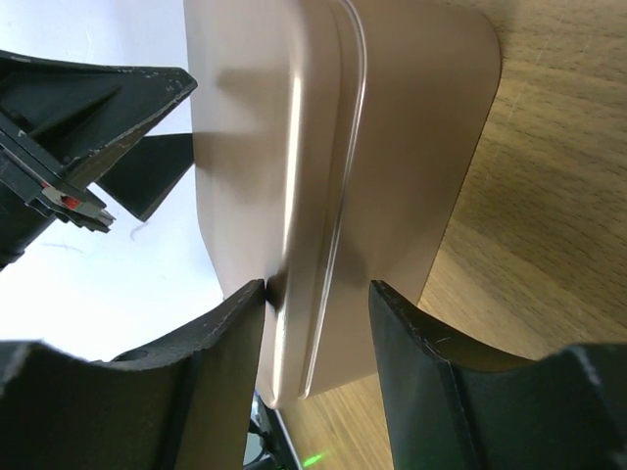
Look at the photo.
is the camera less than 50 centimetres away from pixel column 150, row 19 -> yep
checking depth order, pixel column 603, row 354 or pixel column 12, row 335 nearer the camera? -> pixel column 603, row 354
Estimate how far from the lens pixel column 338, row 63 is. Answer in centimetres. A rough figure will do. Don't use digits. -> ten centimetres
